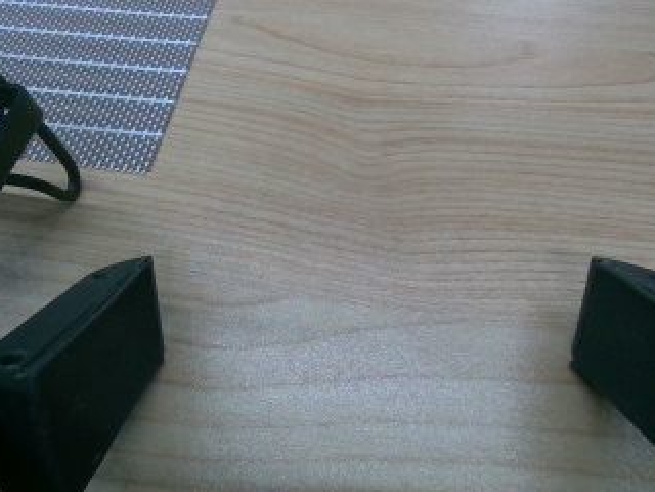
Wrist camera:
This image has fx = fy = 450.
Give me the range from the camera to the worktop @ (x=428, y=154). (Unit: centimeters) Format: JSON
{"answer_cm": 12.2}
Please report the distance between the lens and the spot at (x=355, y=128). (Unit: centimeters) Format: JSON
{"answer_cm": 12.7}
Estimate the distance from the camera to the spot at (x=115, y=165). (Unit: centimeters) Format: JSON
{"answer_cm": 12.0}
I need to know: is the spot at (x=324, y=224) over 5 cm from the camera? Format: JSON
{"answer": true}
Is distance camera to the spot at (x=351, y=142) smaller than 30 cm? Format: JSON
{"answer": true}
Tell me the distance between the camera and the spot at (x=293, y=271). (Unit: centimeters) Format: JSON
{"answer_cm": 10.7}
